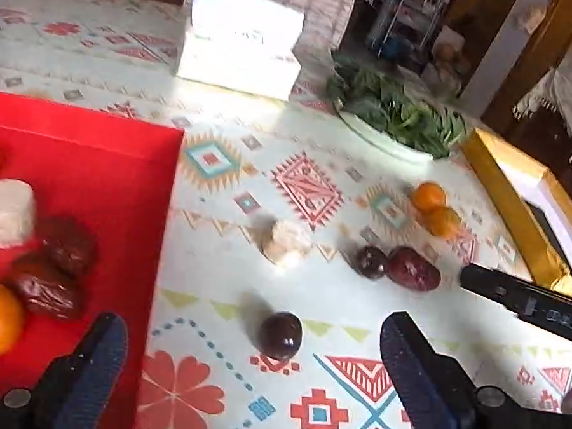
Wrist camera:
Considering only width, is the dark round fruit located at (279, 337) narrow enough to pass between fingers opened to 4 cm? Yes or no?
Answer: Yes
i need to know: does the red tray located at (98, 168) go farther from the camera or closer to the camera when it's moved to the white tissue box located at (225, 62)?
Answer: Farther
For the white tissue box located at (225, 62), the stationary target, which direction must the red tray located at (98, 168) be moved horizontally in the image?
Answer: Right
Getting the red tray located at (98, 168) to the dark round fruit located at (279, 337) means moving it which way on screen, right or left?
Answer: Right
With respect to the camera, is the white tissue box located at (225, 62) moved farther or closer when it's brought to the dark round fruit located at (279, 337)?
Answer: Closer
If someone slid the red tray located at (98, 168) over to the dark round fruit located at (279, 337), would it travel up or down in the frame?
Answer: Down
